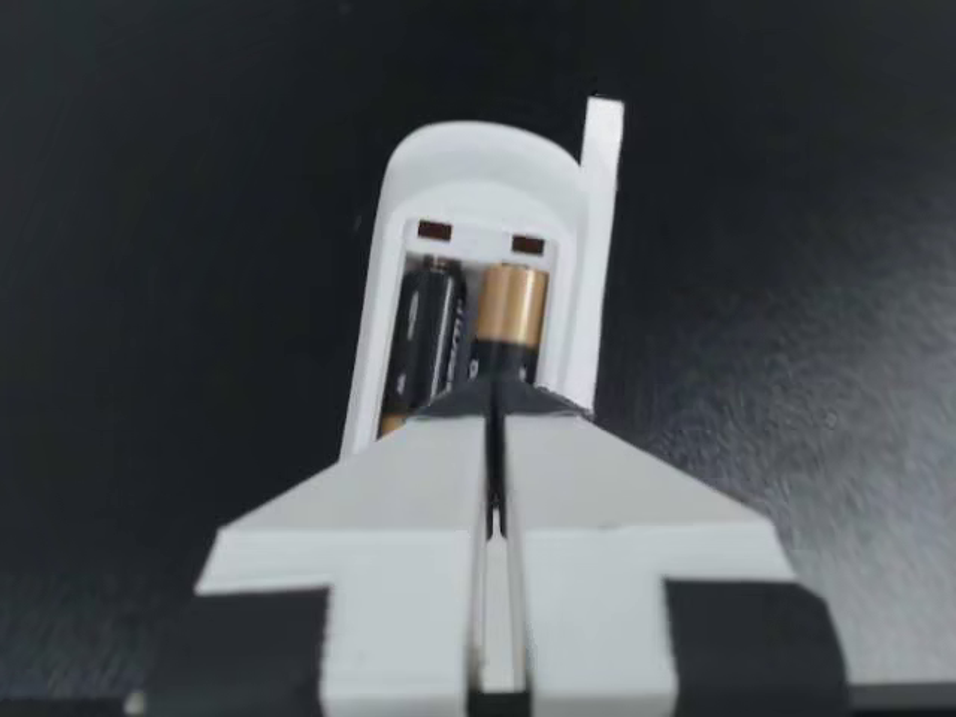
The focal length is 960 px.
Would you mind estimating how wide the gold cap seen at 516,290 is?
Just about 0.5 in.
